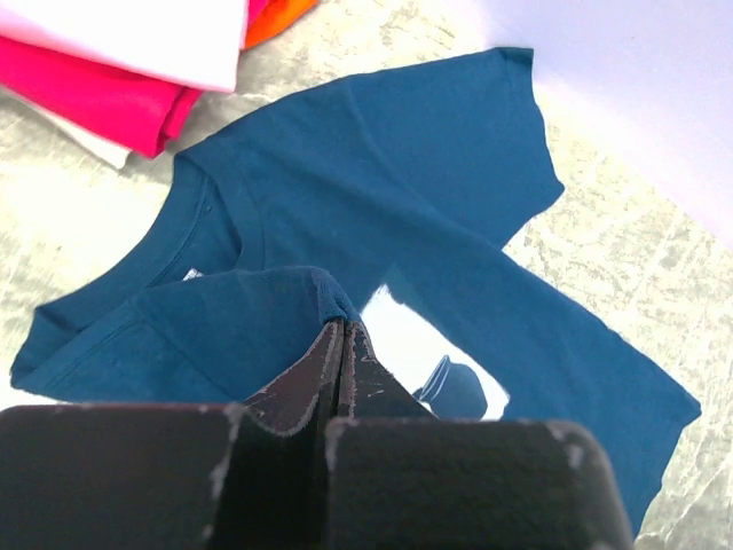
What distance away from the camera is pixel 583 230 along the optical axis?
48.3cm

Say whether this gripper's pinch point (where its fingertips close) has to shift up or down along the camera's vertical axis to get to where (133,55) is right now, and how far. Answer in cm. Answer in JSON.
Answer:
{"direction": "up", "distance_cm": 13.1}

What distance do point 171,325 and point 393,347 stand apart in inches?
7.08

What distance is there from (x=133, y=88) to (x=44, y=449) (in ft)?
0.861

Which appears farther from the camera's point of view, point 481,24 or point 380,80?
point 481,24

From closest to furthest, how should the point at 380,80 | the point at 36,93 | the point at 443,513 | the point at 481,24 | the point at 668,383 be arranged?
the point at 443,513 → the point at 36,93 → the point at 380,80 → the point at 481,24 → the point at 668,383

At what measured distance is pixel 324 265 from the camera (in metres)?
0.360

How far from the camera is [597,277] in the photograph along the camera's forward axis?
493mm

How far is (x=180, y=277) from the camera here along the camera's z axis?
0.316 metres

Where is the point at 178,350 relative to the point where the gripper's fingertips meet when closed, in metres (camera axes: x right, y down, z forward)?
(-0.123, 0.032, 0.159)

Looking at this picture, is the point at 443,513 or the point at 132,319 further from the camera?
the point at 132,319

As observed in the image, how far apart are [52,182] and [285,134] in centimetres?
16.1

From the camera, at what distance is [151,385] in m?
0.301

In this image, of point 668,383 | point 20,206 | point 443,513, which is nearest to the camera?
point 443,513

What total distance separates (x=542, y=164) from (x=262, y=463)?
18.57 inches

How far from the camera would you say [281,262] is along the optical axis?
344mm

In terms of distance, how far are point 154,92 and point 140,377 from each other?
0.181 metres

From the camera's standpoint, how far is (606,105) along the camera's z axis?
0.445 meters

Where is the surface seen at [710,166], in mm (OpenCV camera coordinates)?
(366, -118, 469)

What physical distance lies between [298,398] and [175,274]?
0.262 meters

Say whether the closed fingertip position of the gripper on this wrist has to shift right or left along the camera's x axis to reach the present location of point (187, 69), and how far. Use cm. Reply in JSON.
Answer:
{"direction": "left", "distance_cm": 9.0}

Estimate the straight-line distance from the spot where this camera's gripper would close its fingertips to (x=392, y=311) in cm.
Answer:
24.0

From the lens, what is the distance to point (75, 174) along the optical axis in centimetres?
29.3

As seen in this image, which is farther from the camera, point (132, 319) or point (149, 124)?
point (132, 319)

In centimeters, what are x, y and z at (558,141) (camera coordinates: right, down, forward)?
(20.2, -14.3, 46.6)

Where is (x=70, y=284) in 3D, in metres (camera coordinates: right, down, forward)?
(-0.194, 0.004, 0.293)

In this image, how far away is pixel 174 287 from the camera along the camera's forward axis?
0.299m
